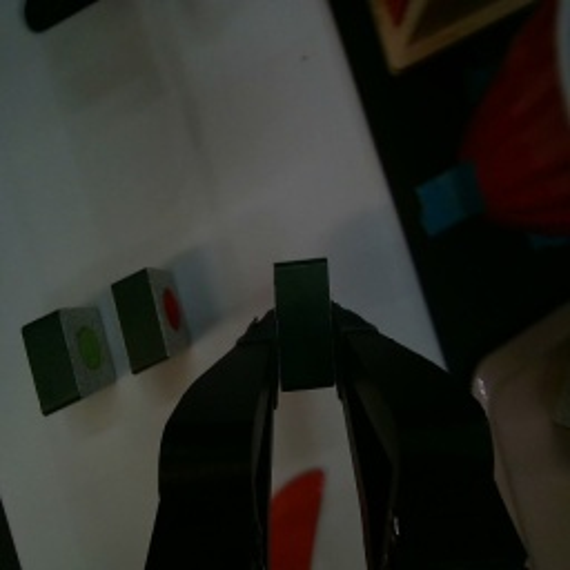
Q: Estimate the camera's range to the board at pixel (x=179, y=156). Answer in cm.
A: 20.8 cm
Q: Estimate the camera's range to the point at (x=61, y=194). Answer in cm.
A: 20.9 cm
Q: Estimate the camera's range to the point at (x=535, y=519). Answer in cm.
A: 20.0 cm
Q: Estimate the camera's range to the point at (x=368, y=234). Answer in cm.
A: 20.5 cm
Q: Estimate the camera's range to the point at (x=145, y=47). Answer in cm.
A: 21.0 cm
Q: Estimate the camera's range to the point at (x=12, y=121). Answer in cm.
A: 21.0 cm
